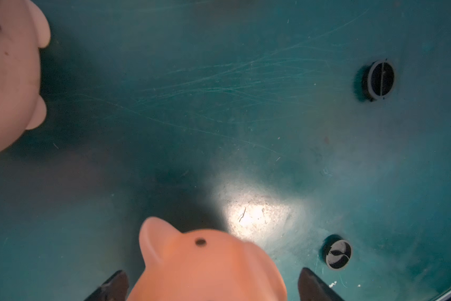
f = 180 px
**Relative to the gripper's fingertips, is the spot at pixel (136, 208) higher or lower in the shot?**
higher

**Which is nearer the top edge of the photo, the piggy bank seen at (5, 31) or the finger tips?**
the piggy bank seen at (5, 31)

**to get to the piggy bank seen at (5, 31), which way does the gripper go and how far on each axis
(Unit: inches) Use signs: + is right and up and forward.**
[-3.5, 4.0, 1.2]

